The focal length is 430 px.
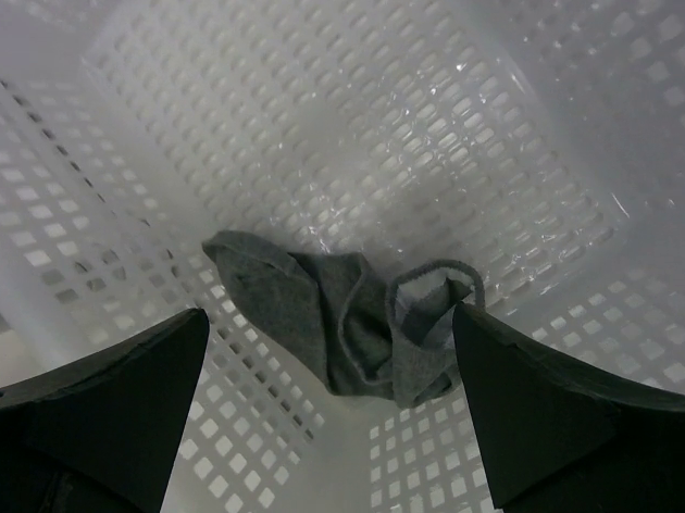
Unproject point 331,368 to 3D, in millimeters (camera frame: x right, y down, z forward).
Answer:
(-6, 63, 242)

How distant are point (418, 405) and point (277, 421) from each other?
0.07m

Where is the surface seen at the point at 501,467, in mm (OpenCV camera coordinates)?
(40, 53, 105)

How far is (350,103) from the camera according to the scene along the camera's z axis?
0.23 metres

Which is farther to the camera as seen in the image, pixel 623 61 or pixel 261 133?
pixel 261 133

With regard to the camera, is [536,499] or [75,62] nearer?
[536,499]

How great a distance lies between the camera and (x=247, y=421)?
0.693ft

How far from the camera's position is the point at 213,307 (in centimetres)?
24.1

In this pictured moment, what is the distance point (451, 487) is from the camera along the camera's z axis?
0.18 metres

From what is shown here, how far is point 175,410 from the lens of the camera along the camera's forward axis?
0.12 m

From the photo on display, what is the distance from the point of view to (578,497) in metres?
0.07

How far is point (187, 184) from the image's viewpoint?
0.26 metres

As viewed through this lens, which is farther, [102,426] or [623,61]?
[623,61]

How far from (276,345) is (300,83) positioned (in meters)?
0.15

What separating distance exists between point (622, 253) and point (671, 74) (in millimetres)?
79

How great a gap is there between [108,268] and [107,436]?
145 millimetres

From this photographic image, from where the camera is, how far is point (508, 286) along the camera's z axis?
22.6 centimetres

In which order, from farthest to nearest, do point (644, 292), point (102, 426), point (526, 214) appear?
point (526, 214)
point (644, 292)
point (102, 426)

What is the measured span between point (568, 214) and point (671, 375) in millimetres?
93

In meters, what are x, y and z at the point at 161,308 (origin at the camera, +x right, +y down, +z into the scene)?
(-0.093, 0.026, 0.219)

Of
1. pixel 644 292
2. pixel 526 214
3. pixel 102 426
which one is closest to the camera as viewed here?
pixel 102 426

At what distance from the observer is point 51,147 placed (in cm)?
22.3

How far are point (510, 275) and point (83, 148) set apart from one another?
24.1 centimetres
